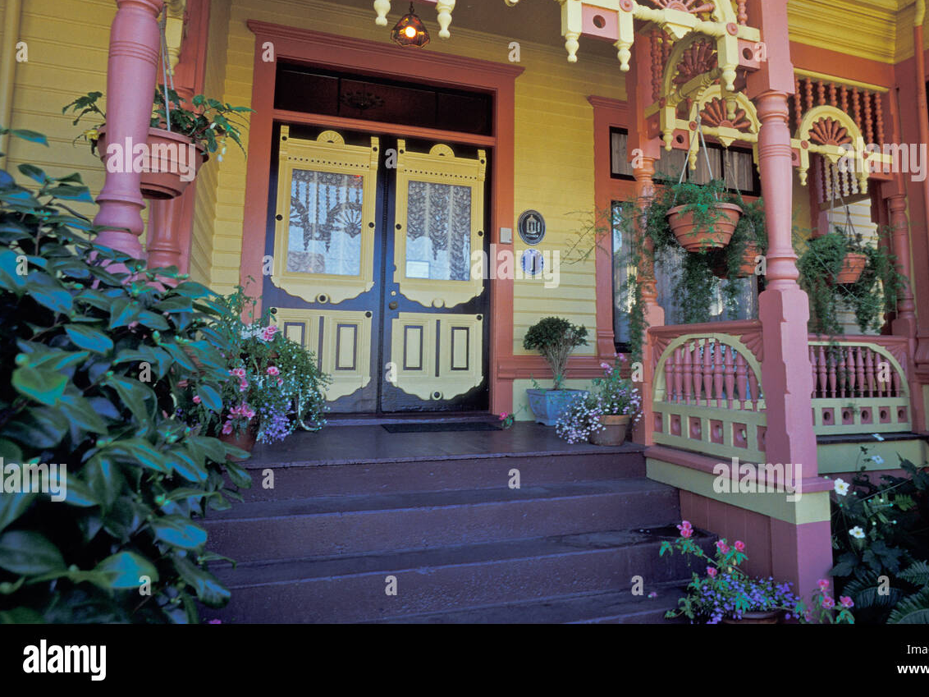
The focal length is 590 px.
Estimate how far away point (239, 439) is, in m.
3.230
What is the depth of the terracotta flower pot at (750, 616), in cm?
236.7
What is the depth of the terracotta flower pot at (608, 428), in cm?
362.9
